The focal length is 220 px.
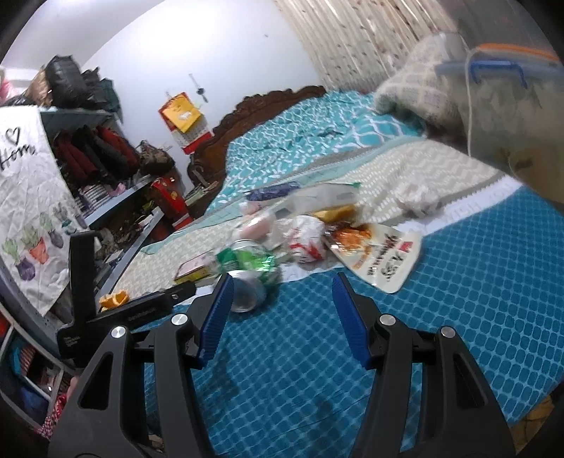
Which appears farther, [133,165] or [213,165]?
[213,165]

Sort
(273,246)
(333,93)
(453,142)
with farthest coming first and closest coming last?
1. (333,93)
2. (453,142)
3. (273,246)

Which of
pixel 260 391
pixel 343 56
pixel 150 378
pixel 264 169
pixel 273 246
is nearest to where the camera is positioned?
pixel 260 391

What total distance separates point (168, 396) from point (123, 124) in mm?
2836

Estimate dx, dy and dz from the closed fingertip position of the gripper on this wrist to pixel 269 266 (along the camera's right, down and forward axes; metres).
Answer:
(-0.017, 0.017, 0.160)

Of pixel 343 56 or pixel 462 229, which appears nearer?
pixel 462 229

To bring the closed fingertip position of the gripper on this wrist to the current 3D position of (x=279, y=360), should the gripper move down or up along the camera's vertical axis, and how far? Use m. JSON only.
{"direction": "down", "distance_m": 0.093}

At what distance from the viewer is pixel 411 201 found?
23.7cm

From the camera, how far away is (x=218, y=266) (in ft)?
1.142

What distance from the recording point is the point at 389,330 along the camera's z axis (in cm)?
6.8

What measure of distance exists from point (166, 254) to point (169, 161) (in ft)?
5.755

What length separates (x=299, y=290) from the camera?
25.4 centimetres

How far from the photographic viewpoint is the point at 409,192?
0.246 m

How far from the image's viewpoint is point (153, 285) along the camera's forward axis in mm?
485

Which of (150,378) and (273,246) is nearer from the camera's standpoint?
(150,378)

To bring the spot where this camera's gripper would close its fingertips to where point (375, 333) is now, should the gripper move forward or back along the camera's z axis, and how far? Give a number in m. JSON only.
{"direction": "back", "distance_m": 0.059}

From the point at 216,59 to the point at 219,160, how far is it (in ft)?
3.963

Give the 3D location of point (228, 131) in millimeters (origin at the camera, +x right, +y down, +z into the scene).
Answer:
(-560, -1017, 2115)

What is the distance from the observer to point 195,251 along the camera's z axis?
0.549 m

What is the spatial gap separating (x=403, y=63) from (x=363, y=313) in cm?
166.4

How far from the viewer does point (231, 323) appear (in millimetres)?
257

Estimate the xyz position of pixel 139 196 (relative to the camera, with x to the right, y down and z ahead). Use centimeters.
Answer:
(-138.2, -29.6, 178.0)

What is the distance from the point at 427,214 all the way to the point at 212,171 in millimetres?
2288

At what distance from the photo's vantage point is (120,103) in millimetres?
1709

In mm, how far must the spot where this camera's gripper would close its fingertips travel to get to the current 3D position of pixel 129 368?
97

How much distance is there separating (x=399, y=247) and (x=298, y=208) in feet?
0.489

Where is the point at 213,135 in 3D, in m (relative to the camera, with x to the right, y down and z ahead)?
(-0.735, -0.987, 2.127)
